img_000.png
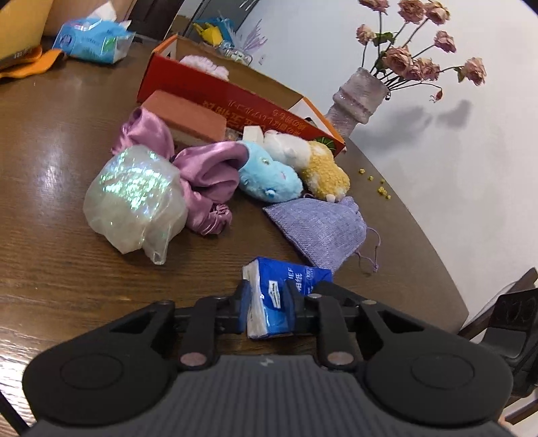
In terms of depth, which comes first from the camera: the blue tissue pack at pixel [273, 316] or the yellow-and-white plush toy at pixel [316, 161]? blue tissue pack
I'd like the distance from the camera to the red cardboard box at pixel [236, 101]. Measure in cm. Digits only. 29.5
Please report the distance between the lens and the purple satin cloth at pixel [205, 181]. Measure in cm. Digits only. 17.7
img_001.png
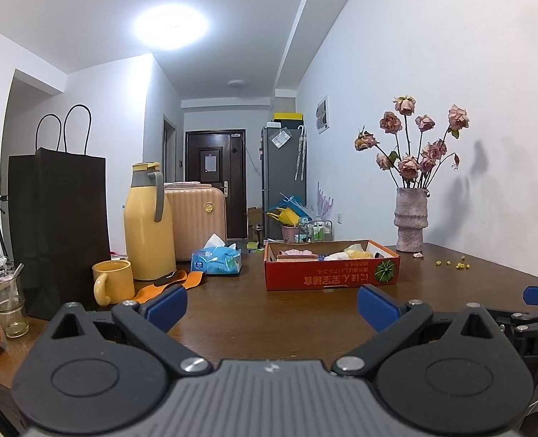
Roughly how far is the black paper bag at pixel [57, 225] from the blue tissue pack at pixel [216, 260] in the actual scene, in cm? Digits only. 41.3
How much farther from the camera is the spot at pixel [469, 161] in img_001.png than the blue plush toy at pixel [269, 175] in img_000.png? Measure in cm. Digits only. 52.7
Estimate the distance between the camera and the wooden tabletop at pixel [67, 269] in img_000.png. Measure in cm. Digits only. 11.0
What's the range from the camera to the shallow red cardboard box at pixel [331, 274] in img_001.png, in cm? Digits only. 57.7
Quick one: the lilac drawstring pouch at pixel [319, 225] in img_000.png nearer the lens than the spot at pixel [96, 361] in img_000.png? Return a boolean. false
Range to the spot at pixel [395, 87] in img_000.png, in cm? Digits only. 60.7
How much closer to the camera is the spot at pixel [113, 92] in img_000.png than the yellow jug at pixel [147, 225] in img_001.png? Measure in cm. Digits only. 37.3
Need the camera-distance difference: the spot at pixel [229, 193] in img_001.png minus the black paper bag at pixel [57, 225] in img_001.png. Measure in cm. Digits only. 464.4
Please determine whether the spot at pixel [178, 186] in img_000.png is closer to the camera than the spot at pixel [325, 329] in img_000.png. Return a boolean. false
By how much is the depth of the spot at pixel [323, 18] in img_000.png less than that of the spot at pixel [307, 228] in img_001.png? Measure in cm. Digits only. 134.1
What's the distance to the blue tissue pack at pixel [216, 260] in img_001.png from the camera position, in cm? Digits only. 69.1
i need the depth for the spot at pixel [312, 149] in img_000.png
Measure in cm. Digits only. 32.8
